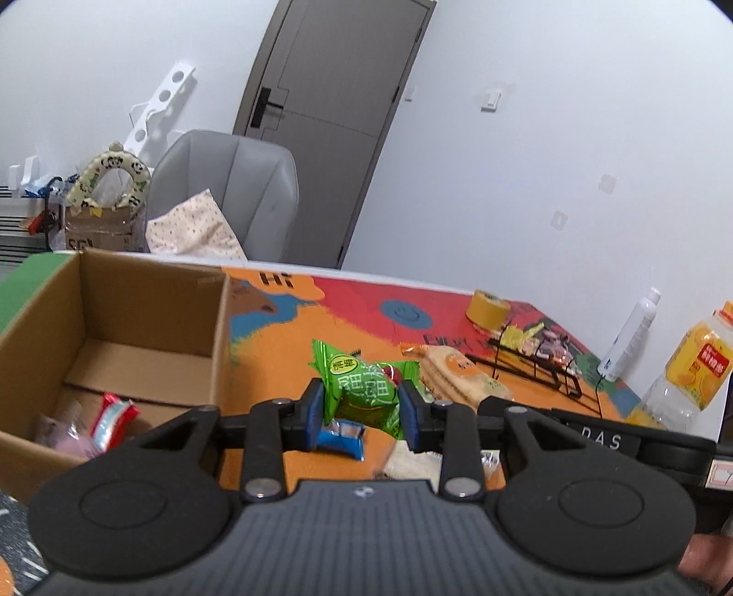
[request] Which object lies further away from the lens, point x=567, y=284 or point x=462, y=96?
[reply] point x=462, y=96
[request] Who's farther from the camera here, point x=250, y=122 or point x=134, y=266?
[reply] point x=250, y=122
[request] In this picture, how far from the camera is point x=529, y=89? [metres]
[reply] 0.97
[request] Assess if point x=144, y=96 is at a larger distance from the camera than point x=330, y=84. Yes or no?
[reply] no
